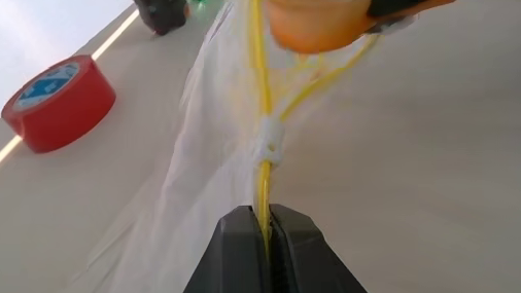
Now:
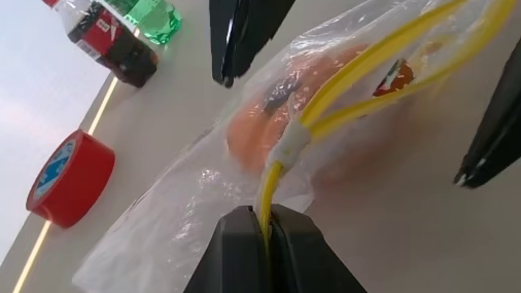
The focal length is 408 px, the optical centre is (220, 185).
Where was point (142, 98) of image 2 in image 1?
[158, 47]
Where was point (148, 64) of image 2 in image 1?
[179, 15]
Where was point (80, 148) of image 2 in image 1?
[84, 75]
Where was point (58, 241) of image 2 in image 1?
[25, 162]
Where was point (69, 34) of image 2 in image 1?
out of view
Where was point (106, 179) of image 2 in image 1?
[99, 117]
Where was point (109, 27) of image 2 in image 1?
out of view
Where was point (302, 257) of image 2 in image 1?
on the gripper
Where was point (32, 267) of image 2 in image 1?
out of view
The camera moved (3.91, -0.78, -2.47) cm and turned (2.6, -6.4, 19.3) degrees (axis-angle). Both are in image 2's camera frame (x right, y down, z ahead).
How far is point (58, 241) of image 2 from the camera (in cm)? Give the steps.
Same point in image 1: (25, 162)
Lens distortion: small
Corrected for the turn = (25, 162) rotated by (-2.6, 6.4, -19.3) degrees = (83, 236)
Shift in x = 83 - 58 = 25 px
Pixels from centre = 83 - 220 = -137 px
Depth = (focal length * move right - pixels from centre * move ahead) / shift = (408 * 3.91 - (-137) * (-2.47)) / 25 = (1595.28 - 338.39) / 25 = 1256.89 / 25 = 50.3 cm
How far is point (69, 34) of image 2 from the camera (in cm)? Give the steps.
Same point in image 1: out of view, so can't triangulate
Estimated depth: about 53.7 cm
